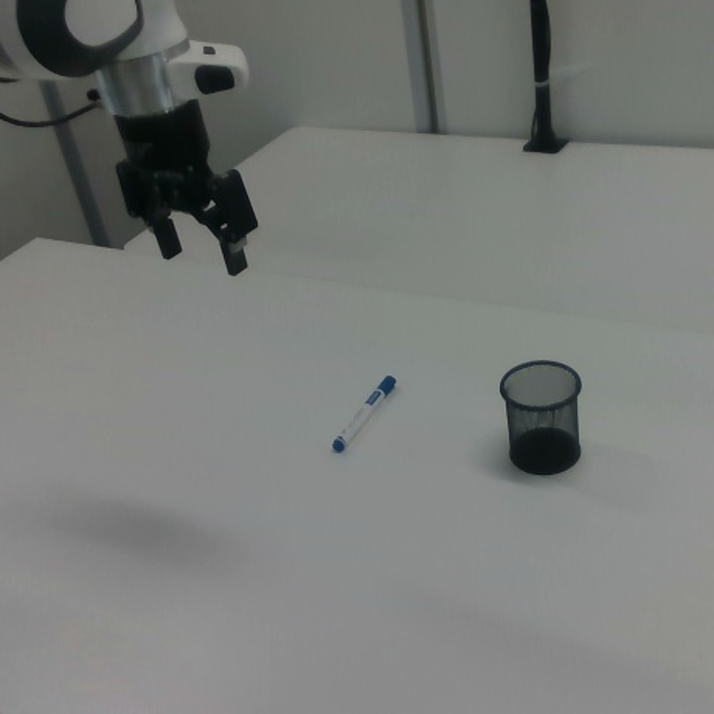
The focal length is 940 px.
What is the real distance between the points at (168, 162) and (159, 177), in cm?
5.1
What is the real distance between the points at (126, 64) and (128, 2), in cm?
6.4
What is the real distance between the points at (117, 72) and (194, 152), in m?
0.097
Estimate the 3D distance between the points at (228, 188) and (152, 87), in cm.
10.7
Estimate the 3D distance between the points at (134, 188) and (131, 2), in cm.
22.5
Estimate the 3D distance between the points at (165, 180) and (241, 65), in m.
0.138
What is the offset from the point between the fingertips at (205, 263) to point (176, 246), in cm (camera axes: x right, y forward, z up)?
-3.5, 2.2, 1.9
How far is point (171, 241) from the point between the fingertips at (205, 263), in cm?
4.7
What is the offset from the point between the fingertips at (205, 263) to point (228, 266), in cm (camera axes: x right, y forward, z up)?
3.0, -3.8, -0.6
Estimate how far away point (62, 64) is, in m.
0.703
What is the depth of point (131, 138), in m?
0.831
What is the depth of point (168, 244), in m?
0.950
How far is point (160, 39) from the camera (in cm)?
78.5
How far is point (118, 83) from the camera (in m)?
0.792
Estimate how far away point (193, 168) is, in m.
0.851
